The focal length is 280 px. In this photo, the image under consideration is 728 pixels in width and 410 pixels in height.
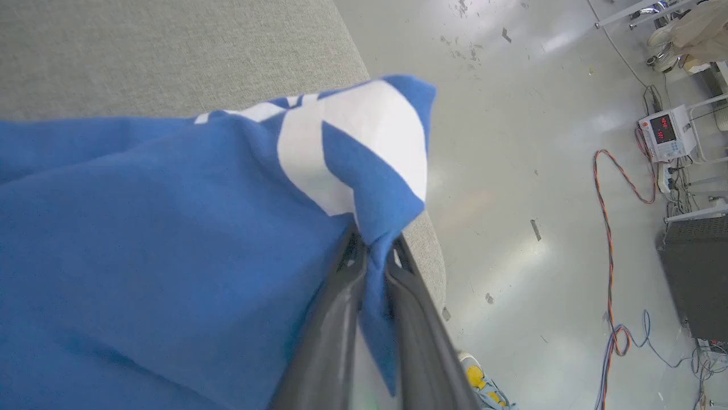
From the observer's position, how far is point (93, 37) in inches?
5.69

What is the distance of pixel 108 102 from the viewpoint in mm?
139

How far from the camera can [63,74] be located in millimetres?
135

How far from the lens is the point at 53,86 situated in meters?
0.13
